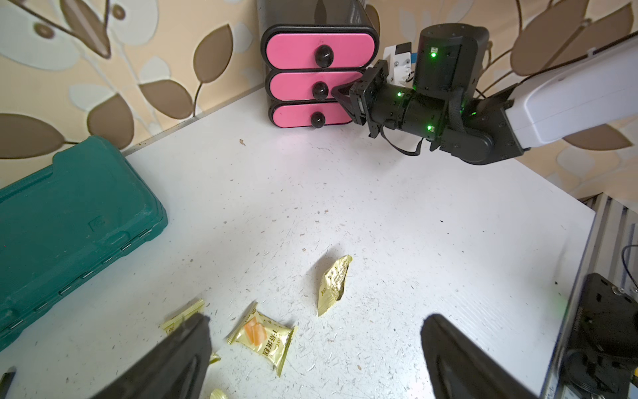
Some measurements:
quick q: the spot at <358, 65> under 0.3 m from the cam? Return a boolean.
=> false
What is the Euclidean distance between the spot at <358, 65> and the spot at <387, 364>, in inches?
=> approx. 17.2 in
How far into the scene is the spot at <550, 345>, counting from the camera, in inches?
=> approx. 12.9 in
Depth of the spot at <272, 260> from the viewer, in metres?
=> approx. 0.347 m
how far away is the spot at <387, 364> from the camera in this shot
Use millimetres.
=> approx. 296 mm
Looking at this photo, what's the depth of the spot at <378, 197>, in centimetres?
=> approx. 42.3 cm
